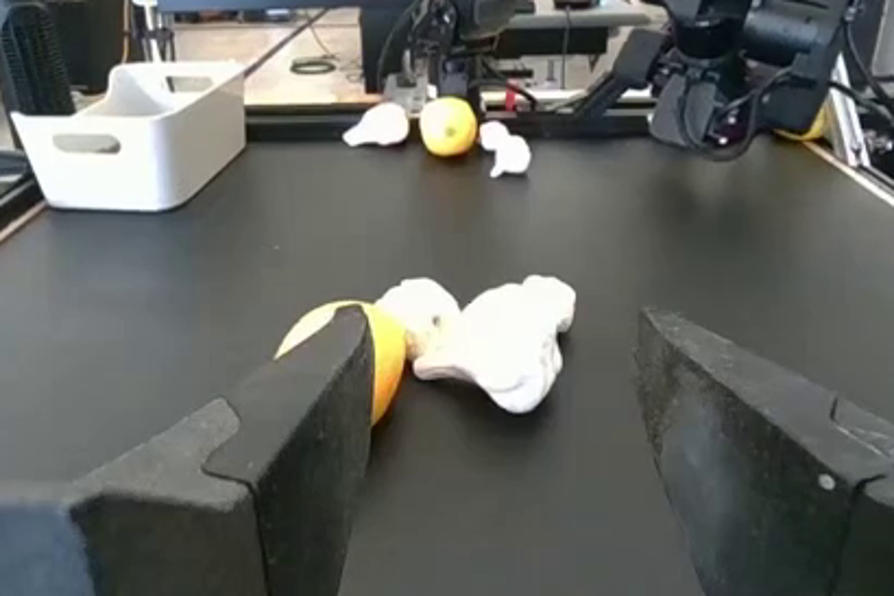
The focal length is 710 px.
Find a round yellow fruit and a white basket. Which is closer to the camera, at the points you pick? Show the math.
Round yellow fruit: at (448, 121), depth ≈ 67.8 cm
White basket: at (127, 156), depth ≈ 58.2 cm
Compare the depths: 58.2 < 67.8
Closer to the camera: white basket
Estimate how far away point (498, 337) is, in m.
0.345
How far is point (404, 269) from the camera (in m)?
0.490
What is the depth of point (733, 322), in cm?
42.1
